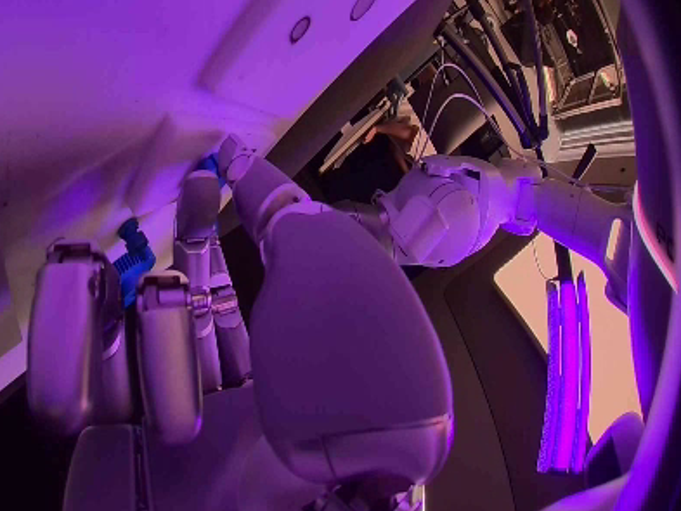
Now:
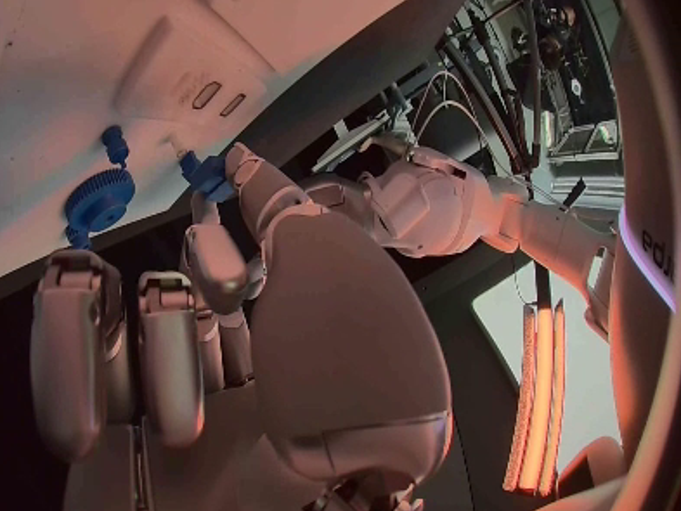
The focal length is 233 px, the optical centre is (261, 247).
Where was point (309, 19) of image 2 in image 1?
[315, 65]
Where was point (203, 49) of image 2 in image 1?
[211, 129]
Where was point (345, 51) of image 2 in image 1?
[349, 71]
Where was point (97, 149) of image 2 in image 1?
[116, 242]
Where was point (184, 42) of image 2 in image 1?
[191, 132]
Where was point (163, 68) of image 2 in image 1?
[173, 162]
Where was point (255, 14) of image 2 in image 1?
[262, 82]
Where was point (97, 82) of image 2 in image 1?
[107, 192]
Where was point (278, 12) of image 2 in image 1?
[284, 72]
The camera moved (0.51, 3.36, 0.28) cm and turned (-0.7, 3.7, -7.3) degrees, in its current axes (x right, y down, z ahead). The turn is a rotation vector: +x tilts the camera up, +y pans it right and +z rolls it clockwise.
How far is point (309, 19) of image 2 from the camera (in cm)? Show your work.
Same point in image 1: (315, 65)
Lens distortion: too large to triangulate
Depth by eye ≈ 12.7 cm
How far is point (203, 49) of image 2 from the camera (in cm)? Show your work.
Same point in image 1: (211, 129)
Lens distortion: too large to triangulate
Depth by eye ≈ 10.7 cm
